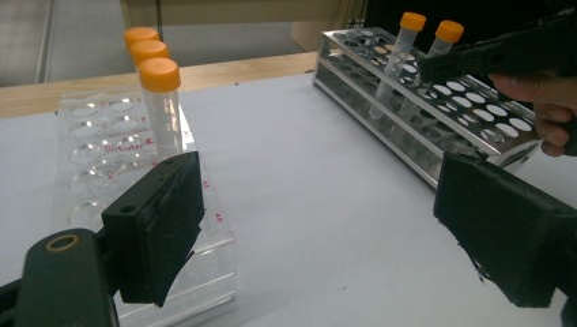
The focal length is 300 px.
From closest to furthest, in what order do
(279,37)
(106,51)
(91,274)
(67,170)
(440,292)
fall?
1. (91,274)
2. (67,170)
3. (440,292)
4. (106,51)
5. (279,37)

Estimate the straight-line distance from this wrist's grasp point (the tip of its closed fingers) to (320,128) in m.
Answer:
0.238

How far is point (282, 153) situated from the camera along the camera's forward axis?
1.002ft

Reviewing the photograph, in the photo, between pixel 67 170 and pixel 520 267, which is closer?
pixel 520 267

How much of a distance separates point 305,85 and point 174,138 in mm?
259

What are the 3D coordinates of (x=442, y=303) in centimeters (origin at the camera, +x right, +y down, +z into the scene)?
(11.1, 10.0, 21.1)

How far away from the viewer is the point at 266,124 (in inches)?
13.22

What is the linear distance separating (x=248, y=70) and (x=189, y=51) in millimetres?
1718

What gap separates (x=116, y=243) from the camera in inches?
2.50

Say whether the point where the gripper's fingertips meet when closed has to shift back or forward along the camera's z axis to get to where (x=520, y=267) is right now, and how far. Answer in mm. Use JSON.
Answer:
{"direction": "back", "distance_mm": 45}

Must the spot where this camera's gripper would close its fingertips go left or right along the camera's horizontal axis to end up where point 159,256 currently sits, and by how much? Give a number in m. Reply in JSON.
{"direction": "left", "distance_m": 0.040}

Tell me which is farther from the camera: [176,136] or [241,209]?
[241,209]

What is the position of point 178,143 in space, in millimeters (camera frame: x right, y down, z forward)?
(-72, -13, 194)

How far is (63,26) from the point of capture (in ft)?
6.529

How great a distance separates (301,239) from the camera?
0.235 m

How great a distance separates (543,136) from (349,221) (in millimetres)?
176

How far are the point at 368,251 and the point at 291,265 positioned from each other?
0.063 m

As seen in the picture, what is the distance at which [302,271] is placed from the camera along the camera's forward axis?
0.215 metres

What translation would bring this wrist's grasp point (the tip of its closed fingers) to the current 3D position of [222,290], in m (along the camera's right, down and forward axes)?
(-0.051, 0.078, 0.074)

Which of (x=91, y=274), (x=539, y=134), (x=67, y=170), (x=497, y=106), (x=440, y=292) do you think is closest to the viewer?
(x=91, y=274)

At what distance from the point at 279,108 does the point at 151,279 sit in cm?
31.2

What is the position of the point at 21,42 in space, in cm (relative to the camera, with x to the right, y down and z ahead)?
(-158.7, -71.7, 174.5)

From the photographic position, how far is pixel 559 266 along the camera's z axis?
0.207ft

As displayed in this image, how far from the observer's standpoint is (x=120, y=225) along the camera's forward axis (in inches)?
2.44

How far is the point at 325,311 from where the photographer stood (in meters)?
0.197

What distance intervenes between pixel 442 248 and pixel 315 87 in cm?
25.9

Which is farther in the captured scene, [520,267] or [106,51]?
[106,51]
